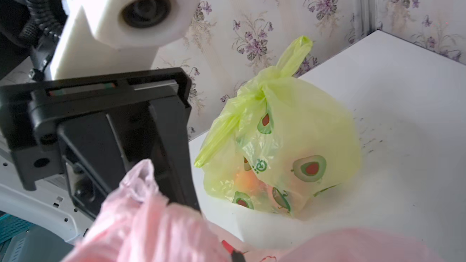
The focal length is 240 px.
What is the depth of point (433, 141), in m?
0.41
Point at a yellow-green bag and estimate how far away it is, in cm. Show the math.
Pixel: (280, 148)
Edges: (240, 88), (312, 196)
Size in pixels = √((312 − 240)² + (196 − 88)²) = 130 px
Actual size ≈ 19.6 cm
Distance = focal length × actual size / size in pixels = 240 × 19.6 / 130 = 36.2 cm
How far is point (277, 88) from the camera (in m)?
0.36
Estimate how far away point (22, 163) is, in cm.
12.5
